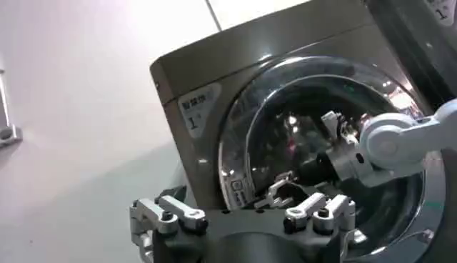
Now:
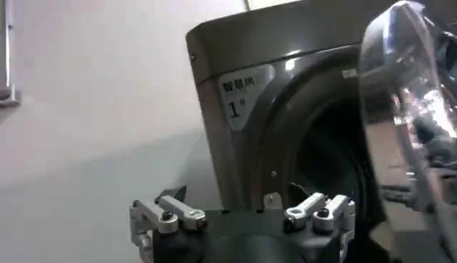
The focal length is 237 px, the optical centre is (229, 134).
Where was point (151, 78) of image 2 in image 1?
[134, 98]
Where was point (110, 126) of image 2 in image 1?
[104, 147]
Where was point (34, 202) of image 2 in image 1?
[48, 224]
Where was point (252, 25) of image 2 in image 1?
[199, 52]
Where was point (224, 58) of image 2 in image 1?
[180, 83]
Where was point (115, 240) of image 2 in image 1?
[124, 247]
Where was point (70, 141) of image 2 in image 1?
[71, 166]
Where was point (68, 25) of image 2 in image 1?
[52, 62]
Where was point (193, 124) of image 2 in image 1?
hidden
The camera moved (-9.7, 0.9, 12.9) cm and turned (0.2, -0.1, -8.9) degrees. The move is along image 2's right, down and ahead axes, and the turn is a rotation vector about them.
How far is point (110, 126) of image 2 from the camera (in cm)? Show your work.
Same point in image 1: (104, 147)
Lens distortion: small
With the camera's turn undone = (104, 147) rotated by (-0.2, 0.1, 8.9) degrees = (104, 128)
Disparity in x = 104 - 110 = -6 px, too small to triangulate
Estimated depth ≈ 115.7 cm
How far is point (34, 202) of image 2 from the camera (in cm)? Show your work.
Same point in image 1: (48, 224)
Lens distortion: small
With the camera's turn undone = (48, 224) rotated by (-0.2, 0.1, 8.9) degrees = (37, 196)
Disparity in y = 196 - 202 = -6 px, too small to triangulate
Estimated depth ≈ 103.7 cm
